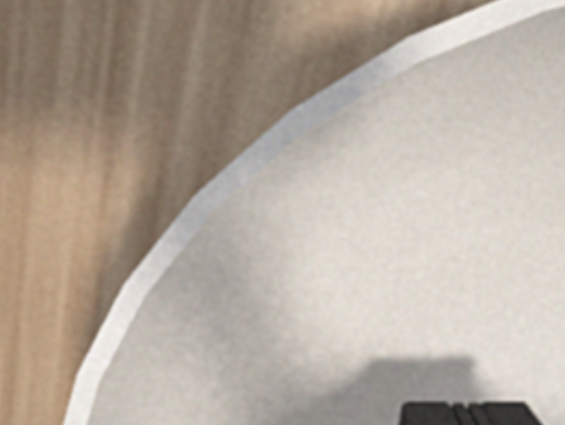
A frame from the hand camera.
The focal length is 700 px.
Q: How distant is the point at 349,395 from the bowl at 451,278 in cm?
A: That's roughly 3.5 cm.
Q: Please verify whether the lens is less than 5 cm from the point at 241,322. (yes/no)
A: No
Q: Estimate the true distance between the point at 485,397 and the point at 418,254. In cm, please.
A: I'd say 4.1 cm.
Q: Can you tell how far the bowl at 451,278 is from the camera in cm?
A: Roughly 14.8 cm.
